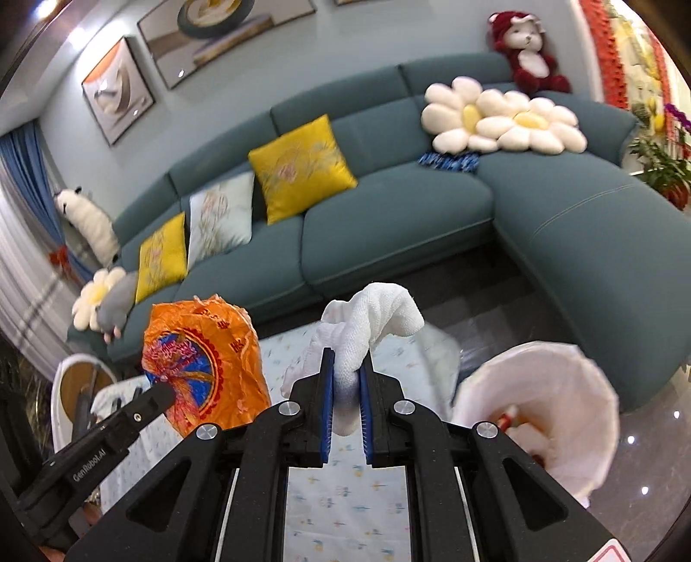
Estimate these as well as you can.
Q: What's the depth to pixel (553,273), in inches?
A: I'd say 20.5in.
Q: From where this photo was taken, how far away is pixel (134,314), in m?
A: Roughly 1.125m.
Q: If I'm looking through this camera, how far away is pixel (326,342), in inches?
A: That's 4.8in.
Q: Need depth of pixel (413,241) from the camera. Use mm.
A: Around 836mm.
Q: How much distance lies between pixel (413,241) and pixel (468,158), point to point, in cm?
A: Around 48.8cm.
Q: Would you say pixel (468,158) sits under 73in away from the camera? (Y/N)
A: Y
